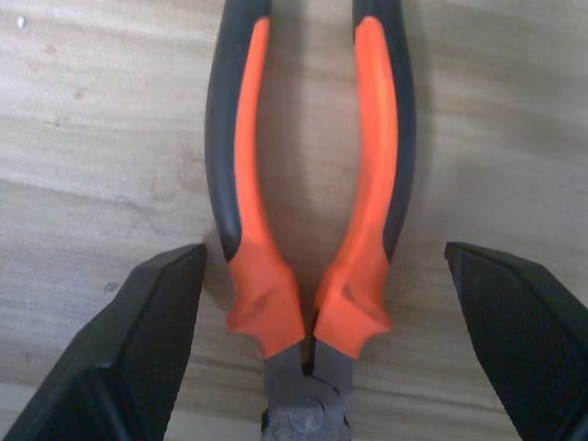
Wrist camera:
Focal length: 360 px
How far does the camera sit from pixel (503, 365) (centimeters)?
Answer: 7.6 cm
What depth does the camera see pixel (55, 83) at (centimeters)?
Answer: 10.0 cm
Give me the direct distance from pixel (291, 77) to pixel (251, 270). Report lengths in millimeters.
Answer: 57 mm
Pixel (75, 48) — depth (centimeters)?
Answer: 10.0 cm
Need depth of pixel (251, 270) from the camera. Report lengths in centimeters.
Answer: 8.6 cm
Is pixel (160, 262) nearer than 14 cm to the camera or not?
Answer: yes
